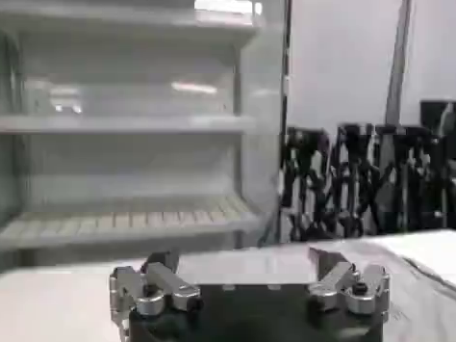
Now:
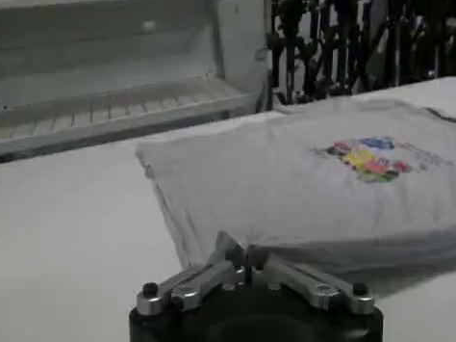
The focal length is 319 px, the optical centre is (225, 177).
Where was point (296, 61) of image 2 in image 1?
[307, 190]
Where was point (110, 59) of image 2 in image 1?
[142, 169]
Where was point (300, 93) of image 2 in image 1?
[310, 219]
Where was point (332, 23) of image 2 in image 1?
[342, 160]
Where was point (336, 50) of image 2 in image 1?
[345, 183]
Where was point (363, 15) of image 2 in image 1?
[373, 153]
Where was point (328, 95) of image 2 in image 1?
[337, 223]
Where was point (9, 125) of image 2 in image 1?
[41, 219]
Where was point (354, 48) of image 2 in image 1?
[364, 182]
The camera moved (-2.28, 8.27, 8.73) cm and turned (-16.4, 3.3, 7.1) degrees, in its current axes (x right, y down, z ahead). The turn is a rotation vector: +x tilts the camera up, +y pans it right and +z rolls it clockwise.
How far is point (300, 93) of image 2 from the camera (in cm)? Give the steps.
Same point in image 1: (310, 219)
Lens distortion: small
Corrected for the turn = (310, 219) rotated by (16.4, -3.3, -7.1) degrees = (290, 118)
Shift in y = 118 - 93 = 25 px
Pixels from centre = 118 - 177 = -59 px
Depth = (focal length * move down - pixels from centre * move ahead) / shift = (319 * 8.27 - (-59) * 8.73) / 25 = (2638.13 - (-515.07)) / 25 = 3153.2 / 25 = 126.1 cm
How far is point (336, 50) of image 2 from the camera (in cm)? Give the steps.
Same point in image 1: (345, 183)
Lens distortion: small
Corrected for the turn = (345, 183) rotated by (16.4, -3.3, -7.1) degrees = (323, 76)
Shift in y = 76 - 50 = 26 px
Pixels from centre = 76 - 177 = -101 px
Depth = (focal length * move down - pixels from centre * move ahead) / shift = (319 * 8.27 - (-101) * 8.73) / 26 = (2638.13 - (-881.73)) / 26 = 3519.86 / 26 = 135.4 cm
